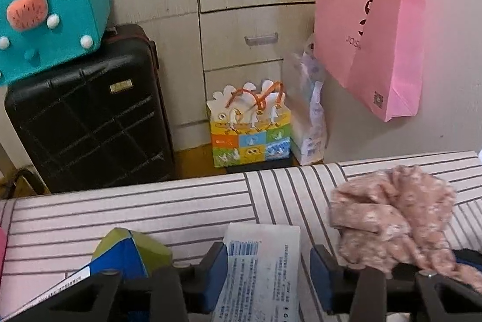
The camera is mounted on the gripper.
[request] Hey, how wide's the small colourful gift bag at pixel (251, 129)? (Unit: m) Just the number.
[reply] 0.245
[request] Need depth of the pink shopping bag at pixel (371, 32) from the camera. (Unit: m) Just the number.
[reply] 0.542
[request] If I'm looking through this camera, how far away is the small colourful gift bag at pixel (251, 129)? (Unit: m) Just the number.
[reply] 0.970
